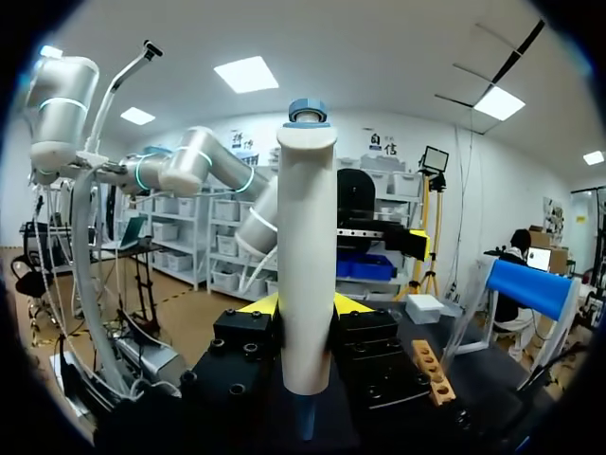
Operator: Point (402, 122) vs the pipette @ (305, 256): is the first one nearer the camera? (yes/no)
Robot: no
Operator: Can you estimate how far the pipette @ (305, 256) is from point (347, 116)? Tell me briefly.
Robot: roughly 281 centimeters
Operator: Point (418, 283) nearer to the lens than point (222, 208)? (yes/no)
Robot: yes
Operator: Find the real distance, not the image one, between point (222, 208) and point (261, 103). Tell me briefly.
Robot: Roughly 159 centimeters.
